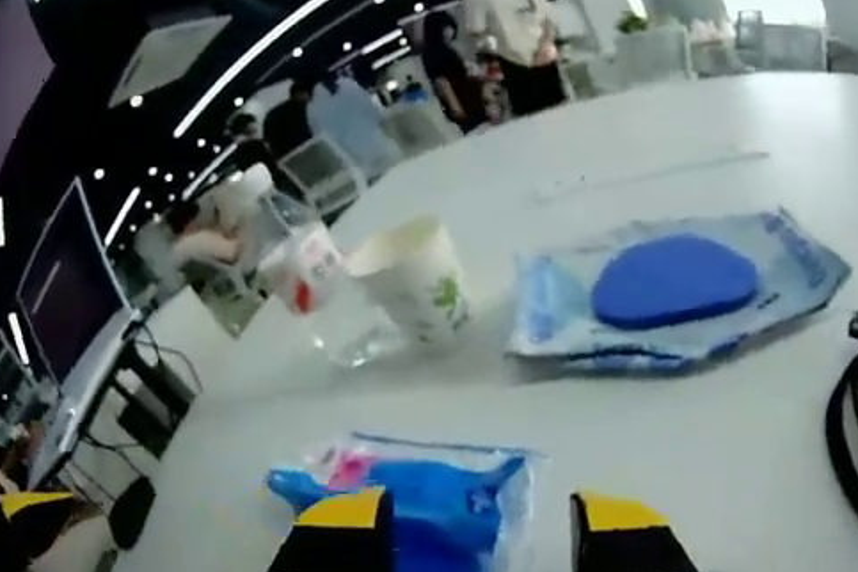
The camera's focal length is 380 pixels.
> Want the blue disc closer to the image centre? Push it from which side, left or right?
Right.
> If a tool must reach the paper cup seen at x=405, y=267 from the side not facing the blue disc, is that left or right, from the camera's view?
Left.
